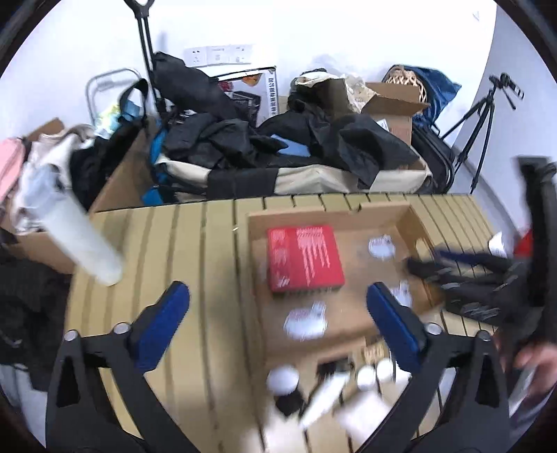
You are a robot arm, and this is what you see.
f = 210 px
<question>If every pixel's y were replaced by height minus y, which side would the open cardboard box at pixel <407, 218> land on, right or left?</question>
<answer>right</answer>
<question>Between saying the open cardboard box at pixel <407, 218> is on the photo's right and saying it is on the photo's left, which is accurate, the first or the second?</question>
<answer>the first</answer>
